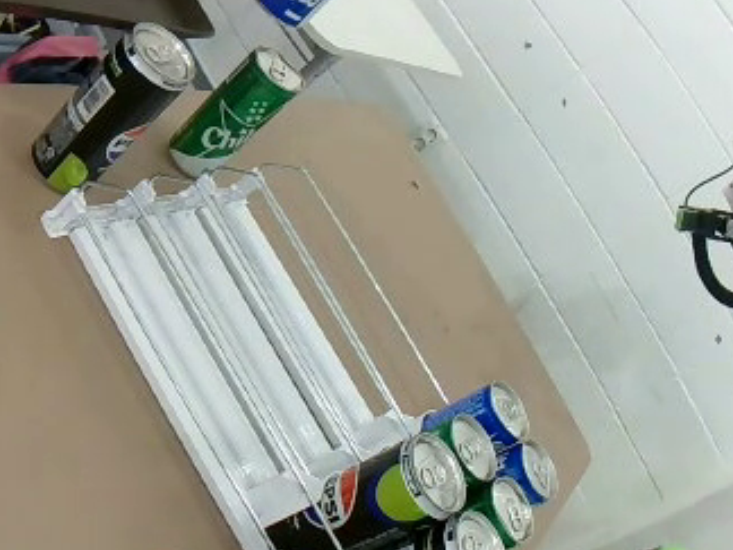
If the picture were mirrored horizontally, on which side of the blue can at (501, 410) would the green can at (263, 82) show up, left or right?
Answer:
right
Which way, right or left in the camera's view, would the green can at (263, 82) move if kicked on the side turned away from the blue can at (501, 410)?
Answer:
right
